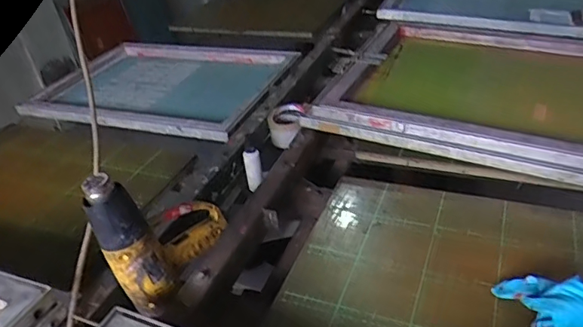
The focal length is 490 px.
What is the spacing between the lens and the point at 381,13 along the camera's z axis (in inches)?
55.94

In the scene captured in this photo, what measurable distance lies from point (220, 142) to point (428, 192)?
459mm

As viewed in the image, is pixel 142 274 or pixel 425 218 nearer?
pixel 142 274

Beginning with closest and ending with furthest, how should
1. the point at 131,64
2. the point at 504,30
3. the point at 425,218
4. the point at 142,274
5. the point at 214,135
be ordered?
the point at 142,274 → the point at 425,218 → the point at 214,135 → the point at 504,30 → the point at 131,64

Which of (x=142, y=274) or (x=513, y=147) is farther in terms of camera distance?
(x=513, y=147)

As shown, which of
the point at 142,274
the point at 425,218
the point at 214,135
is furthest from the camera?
the point at 214,135

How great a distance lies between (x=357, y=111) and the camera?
91.9cm

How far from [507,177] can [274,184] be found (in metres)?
0.415

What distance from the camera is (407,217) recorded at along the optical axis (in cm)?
80.5

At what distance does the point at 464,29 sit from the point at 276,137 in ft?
1.848

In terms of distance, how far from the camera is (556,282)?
1.970 ft

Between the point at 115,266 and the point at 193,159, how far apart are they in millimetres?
430

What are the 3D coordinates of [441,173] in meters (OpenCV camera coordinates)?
(0.287, 0.019, 0.928)

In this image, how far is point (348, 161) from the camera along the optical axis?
39.99 inches

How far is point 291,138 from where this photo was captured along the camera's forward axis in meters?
1.033

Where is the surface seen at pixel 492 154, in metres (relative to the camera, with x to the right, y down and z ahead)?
(0.346, -0.015, 0.834)

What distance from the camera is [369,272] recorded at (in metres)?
0.714

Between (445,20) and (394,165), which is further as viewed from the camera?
(445,20)

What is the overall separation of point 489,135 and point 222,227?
1.546ft

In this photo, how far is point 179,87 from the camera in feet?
4.185

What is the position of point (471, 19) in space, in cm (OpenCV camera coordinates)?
(45.9, -36.7, 123.3)

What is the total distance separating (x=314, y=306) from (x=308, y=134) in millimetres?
409

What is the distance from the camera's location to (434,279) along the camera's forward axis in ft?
2.268
